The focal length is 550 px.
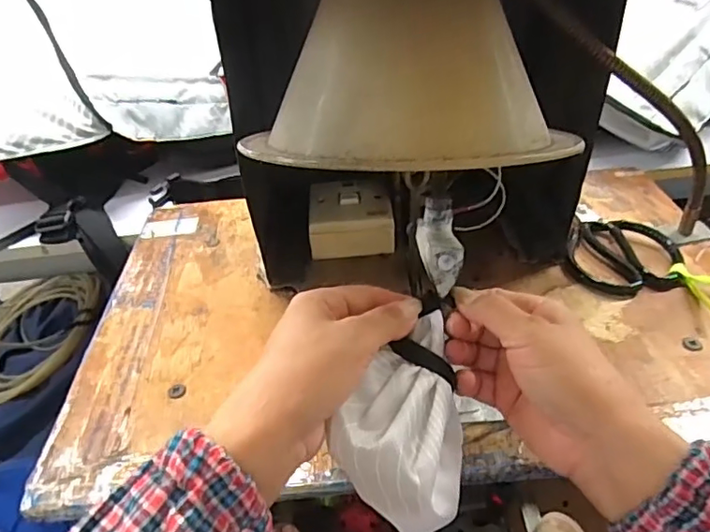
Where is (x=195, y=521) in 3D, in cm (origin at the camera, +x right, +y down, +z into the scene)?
(-6.7, 10.8, 23.1)

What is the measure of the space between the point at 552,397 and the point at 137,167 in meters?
0.71

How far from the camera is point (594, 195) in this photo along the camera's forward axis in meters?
0.64

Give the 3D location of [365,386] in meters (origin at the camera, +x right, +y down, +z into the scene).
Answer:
(0.006, 0.066, 0.299)

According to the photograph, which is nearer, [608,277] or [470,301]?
[470,301]

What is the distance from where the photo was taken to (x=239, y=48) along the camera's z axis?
404mm

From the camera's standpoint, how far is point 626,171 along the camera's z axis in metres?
0.68

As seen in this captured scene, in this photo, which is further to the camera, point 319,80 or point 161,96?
point 161,96

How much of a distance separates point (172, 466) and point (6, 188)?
80.5 centimetres

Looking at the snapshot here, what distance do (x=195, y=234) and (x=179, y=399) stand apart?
0.780ft

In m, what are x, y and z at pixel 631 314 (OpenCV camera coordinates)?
(0.245, 0.043, 0.485)

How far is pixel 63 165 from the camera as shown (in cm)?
75.9

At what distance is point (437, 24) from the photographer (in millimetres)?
305

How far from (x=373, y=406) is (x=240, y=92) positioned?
10.44 inches

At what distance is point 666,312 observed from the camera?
483 mm

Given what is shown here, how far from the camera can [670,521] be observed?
250mm

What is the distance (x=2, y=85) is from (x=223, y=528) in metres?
0.69

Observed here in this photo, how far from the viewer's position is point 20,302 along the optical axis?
1.31 meters

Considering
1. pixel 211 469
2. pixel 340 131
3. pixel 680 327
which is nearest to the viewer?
pixel 211 469

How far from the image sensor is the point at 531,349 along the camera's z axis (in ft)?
0.96

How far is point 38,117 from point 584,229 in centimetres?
64.5

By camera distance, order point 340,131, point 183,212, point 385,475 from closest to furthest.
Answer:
point 385,475
point 340,131
point 183,212

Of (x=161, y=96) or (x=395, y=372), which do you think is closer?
(x=395, y=372)
